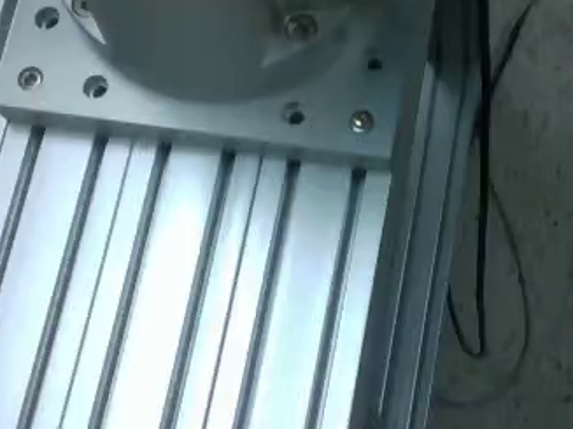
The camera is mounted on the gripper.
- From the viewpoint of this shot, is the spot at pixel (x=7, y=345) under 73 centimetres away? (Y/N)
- Y
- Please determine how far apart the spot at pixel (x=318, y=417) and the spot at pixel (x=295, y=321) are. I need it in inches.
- around 1.6 inches
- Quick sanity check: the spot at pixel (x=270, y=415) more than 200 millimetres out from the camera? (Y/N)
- Y
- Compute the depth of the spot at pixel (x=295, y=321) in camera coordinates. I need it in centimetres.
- around 45.9 centimetres
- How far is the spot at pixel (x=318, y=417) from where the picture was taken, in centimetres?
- around 44.9 centimetres
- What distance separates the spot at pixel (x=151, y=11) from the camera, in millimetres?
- around 417 millimetres
